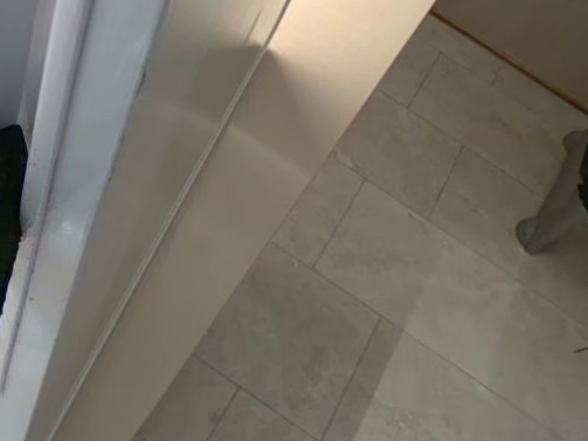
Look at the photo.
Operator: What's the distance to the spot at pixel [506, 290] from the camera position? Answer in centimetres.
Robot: 183.9 centimetres or so.
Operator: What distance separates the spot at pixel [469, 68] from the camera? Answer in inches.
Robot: 87.8 inches from the camera.
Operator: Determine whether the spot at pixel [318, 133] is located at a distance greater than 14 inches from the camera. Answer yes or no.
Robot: yes
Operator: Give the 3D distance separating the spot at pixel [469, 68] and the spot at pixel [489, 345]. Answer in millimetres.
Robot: Looks like 874 millimetres.
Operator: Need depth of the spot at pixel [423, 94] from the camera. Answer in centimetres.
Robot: It's roughly 208.1 centimetres from the lens.
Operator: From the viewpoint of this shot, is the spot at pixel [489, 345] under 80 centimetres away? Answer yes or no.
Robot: no
